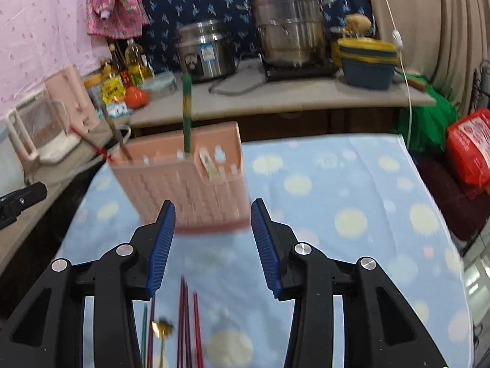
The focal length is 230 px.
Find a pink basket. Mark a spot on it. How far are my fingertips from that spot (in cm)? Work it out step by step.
Where the fingertips would meet: pixel (215, 213), depth: about 12.9 cm
Pink basket: pixel (216, 204), depth: about 30.5 cm
Forward = object depth - fingertip depth = 30.5 - 12.9 = 17.6 cm
Right of the fingertips: about 0.3 cm
Down from the fingertips: about 3.7 cm
Straight-line distance = sqrt(forward^2 + right^2 + down^2) = sqrt(17.6^2 + 0.3^2 + 3.7^2) = 18.0 cm
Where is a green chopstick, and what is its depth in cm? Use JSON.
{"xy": [186, 135], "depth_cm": 24.2}
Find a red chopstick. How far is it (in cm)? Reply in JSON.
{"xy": [196, 307], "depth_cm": 23.5}
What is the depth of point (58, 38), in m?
0.785
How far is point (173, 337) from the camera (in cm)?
20.2
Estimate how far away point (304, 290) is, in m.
0.056
